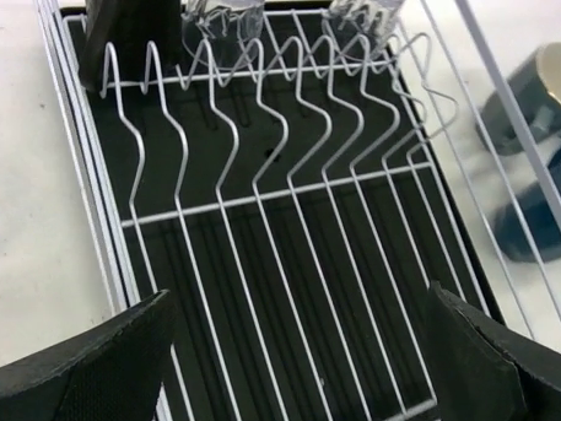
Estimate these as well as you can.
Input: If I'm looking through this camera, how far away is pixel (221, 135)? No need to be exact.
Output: 39 centimeters.
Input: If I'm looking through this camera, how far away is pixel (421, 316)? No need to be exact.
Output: 38 centimeters.
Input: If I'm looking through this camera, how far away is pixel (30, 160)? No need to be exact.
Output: 40 centimeters.
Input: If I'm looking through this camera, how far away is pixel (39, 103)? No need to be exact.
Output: 42 centimeters.
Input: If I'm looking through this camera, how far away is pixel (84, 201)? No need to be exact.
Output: 39 centimeters.
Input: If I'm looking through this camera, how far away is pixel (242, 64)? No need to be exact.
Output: 41 centimeters.
